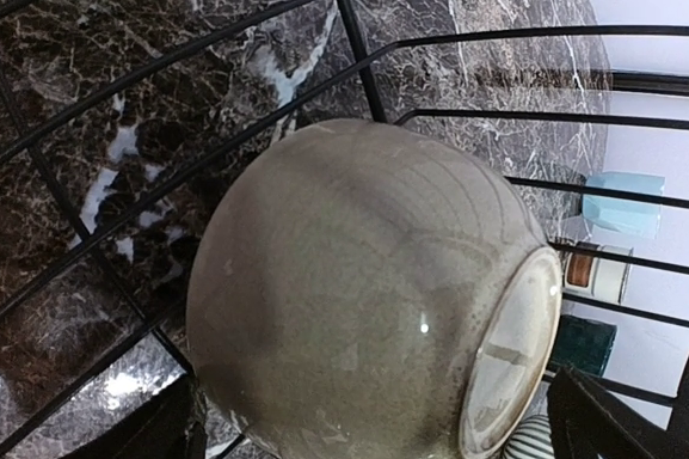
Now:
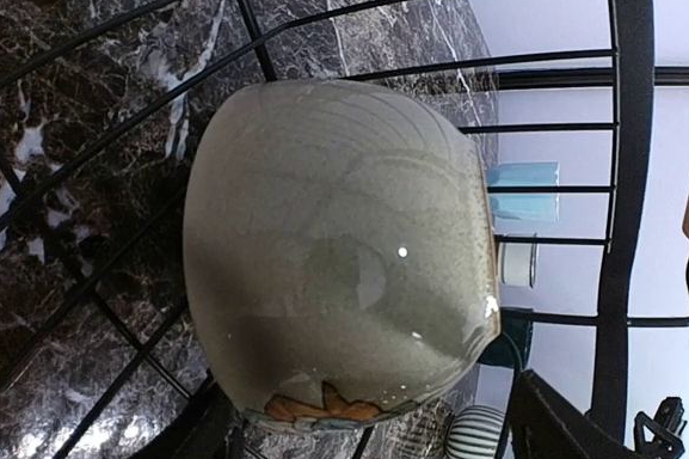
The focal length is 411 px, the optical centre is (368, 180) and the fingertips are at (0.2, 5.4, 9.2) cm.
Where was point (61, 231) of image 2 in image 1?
[153, 231]
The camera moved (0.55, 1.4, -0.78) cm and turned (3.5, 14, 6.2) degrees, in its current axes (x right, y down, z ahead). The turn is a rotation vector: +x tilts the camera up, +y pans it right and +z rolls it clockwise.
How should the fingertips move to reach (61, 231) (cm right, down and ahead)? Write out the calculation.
In image 1: (153, 231)
Lens distortion: noticeable, but triangulation still works here
With the camera's turn undone = (153, 231) rotated by (-3.5, -14, -6.2) degrees = (9, 302)
Parallax in y = 302 - 231 = 71 px
Pixels from centre = 302 - 180 = 122 px
Depth = (focal length * move down - pixels from centre * move ahead) / parallax = (411 * 1.4 - 122 * (-0.78)) / 71 = (575.4 - (-95.16)) / 71 = 670.56 / 71 = 9.4 cm
Right of the camera: about -8.8 cm
Down from the camera: about 1.5 cm
From the fingertips = (right, down, depth) - fingertips = (-8.8, 1.5, 9.4) - (0.2, 5.4, 9.2) = (-9.0, -3.9, 0.2) cm
Would the fingertips close on that exact spot? no
